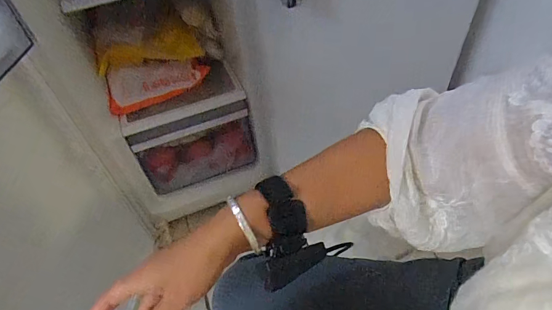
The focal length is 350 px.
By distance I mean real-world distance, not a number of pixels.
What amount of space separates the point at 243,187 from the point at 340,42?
57.4cm

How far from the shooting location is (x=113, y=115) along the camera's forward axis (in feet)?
2.65

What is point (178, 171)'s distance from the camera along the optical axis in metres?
0.98

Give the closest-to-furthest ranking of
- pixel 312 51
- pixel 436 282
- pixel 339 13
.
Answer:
pixel 436 282, pixel 339 13, pixel 312 51

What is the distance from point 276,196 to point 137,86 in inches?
25.14

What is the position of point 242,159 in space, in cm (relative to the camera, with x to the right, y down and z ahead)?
(-9.8, 1.4, 102.8)

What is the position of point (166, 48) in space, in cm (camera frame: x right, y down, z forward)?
(-26.4, -25.7, 84.8)

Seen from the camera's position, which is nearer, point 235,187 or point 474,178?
point 474,178

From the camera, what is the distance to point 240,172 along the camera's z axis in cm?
105.4

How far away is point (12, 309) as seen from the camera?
19.81 inches

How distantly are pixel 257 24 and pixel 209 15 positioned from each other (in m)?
0.24

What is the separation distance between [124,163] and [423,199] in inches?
27.38

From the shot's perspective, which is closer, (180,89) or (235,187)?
(180,89)

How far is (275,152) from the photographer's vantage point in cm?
102.5

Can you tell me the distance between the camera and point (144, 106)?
2.818 ft

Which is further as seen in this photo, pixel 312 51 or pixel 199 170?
pixel 199 170

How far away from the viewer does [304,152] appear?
1.02 meters

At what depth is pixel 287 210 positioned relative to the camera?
338 millimetres

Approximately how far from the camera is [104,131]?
2.500 feet

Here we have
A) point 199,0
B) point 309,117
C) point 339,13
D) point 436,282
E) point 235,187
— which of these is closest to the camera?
point 436,282

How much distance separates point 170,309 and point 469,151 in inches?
11.51

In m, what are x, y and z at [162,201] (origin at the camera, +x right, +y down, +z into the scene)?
(-0.325, 0.134, 1.009)

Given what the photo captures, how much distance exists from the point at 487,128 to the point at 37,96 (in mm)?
550
